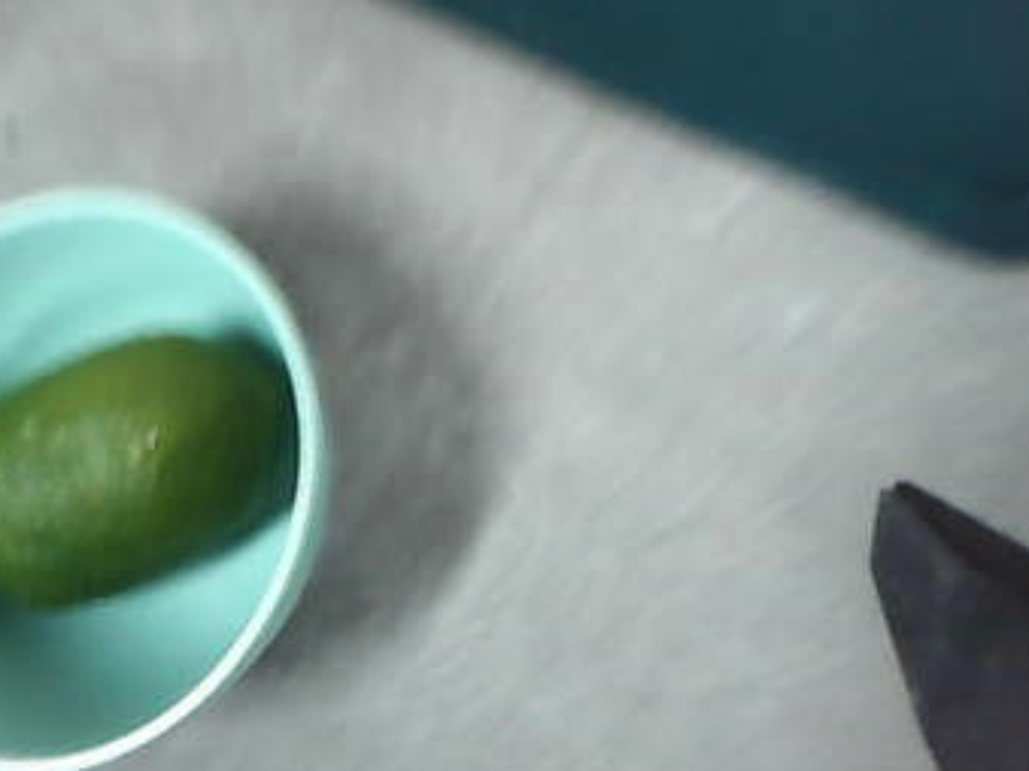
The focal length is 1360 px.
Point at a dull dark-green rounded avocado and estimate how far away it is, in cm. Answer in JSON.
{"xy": [119, 462], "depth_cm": 28.7}
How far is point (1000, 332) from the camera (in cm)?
29.3
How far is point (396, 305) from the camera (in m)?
0.335
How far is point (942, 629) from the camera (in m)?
0.108
